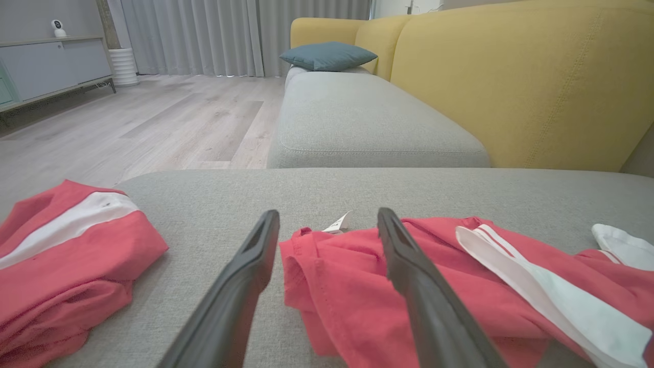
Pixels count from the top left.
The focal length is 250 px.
Q: How much farther from the viewer is the pale wood floor at (153, 123) than the spot at (107, 301) in cm? Number only.
A: 147.6
Q: How far is the blue pillow at (327, 55) located from the pale wood floor at (153, 123) in cm? Number only.
A: 123.7
Q: Where along the depth axis is the blue pillow at (327, 55), counting from the camera in cm? Number only.
A: 151.3
Q: Which lies at the greater depth: the spot at (249, 179) or the yellow backrest at (511, 77)?
A: yellow backrest at (511, 77)
Q: Depth of the spot at (397, 324) from the viewer in cm? Number only.
A: 13.6
